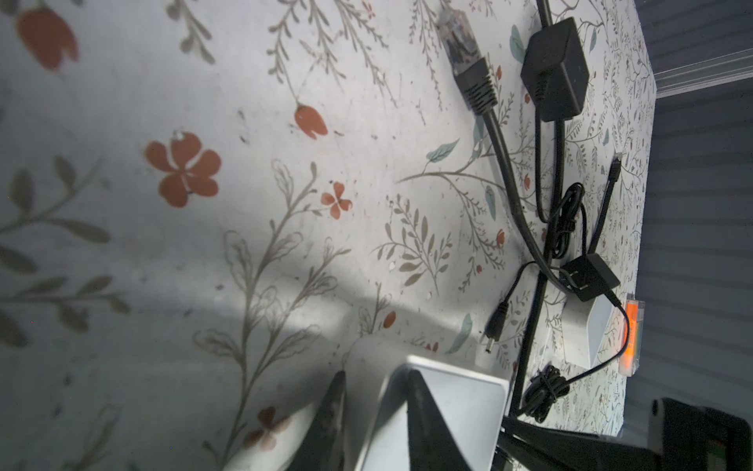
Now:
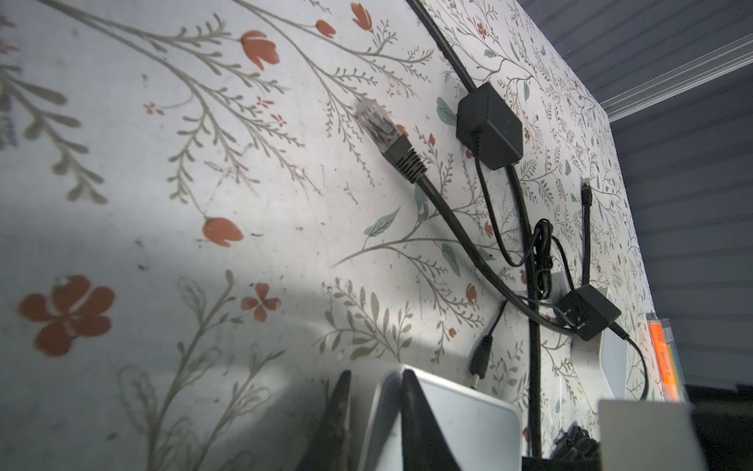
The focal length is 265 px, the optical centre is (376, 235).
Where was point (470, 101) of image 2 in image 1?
[544, 37]
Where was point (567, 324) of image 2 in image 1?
[569, 284]
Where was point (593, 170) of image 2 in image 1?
[627, 147]
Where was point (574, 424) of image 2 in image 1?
[549, 364]
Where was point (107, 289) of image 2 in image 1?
[215, 153]
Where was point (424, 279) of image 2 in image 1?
[467, 215]
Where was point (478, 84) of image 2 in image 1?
[554, 19]
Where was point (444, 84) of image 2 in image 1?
[522, 10]
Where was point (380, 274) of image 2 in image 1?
[433, 200]
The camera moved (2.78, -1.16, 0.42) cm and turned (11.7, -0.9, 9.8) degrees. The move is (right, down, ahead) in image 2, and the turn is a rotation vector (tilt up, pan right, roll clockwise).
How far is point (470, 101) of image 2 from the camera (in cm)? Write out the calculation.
Same point in image 1: (544, 37)
Lens distortion: small, but non-square pixels can throw off triangulation
Depth by eye ≈ 19.5 cm
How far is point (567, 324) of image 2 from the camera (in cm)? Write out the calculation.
Same point in image 1: (569, 284)
Lens distortion: small
Without the rotation = (569, 284) rotated by (-11.7, 0.9, -9.8) degrees = (596, 307)
Shift in x = 596 - 567 = 29 px
Pixels from centre = 596 - 376 = 220 px
Depth = (focal length × move right - pixels from centre × move ahead) / shift = (265 × 2.78 - 220 × 0.42) / 29 = (736.7 - 92.4) / 29 = 644.3 / 29 = 22.2 cm
